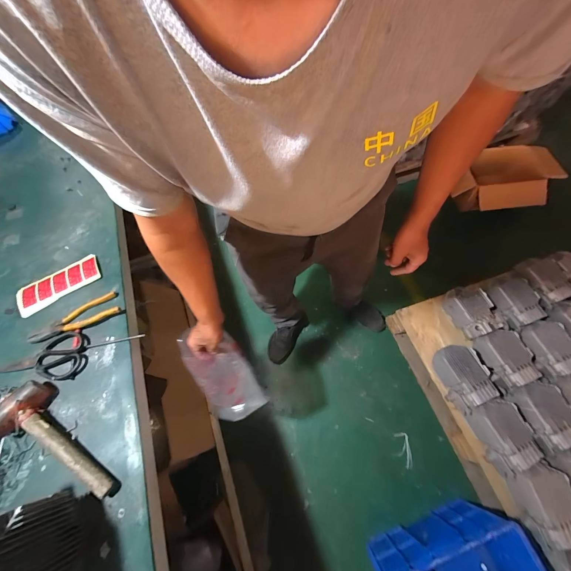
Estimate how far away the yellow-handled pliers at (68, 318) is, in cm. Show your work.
Edges: (30, 343), (117, 292)
Physical span parallel to the image plane ≈ 23.2 cm
Span in the image = √((117 − 30)² + (343 − 292)²) = 101 px
Focal length ≈ 260 px
Depth = focal length × physical span ÷ span in the image = 260 × 23.2 ÷ 101 = 59.7 cm
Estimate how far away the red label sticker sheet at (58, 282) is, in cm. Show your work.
Edges: (17, 306), (97, 263)
Physical span parallel to the image plane ≈ 23.1 cm
Span in the image = √((97 − 17)² + (306 − 263)²) = 91 px
Depth = focal length × physical span ÷ span in the image = 260 × 23.1 ÷ 91 = 66.0 cm
